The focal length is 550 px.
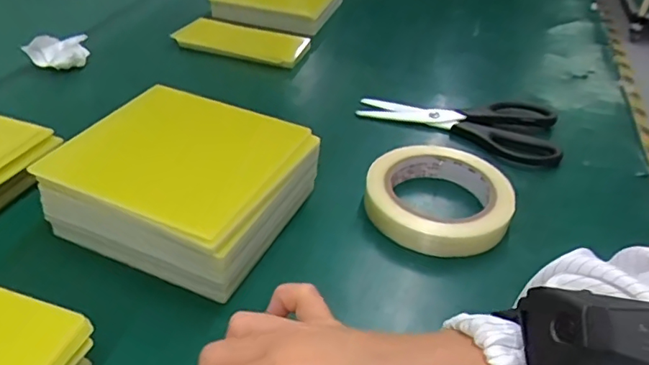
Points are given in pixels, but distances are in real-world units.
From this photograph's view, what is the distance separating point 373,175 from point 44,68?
36.5 centimetres

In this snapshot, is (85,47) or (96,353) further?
(85,47)

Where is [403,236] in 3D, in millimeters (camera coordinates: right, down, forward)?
(56, 38, 388)

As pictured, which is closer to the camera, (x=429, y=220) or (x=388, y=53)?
(x=429, y=220)

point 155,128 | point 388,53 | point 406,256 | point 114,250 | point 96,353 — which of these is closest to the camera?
point 96,353

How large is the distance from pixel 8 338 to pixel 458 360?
0.217 m

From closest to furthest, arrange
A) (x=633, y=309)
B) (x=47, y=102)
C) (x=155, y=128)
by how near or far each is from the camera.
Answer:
(x=633, y=309) < (x=155, y=128) < (x=47, y=102)

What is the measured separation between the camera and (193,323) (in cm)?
33.1

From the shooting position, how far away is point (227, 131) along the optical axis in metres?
0.424

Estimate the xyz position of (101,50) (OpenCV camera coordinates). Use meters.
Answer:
(-0.233, -0.138, 0.571)

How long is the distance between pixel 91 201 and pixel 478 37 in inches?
21.16

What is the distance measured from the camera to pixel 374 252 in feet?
1.303

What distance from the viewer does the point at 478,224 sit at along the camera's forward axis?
38.2 cm

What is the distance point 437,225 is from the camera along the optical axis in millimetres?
377

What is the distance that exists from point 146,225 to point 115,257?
0.053 metres

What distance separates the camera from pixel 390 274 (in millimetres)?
381

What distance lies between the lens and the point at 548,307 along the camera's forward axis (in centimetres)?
21.8

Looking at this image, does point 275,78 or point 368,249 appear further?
point 275,78

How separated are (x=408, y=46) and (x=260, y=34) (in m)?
0.231

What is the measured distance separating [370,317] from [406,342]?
90 mm

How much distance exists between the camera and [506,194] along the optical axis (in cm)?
41.1

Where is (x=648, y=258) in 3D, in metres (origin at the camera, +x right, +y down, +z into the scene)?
(0.181, 0.042, 0.306)

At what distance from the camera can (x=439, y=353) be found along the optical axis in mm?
247
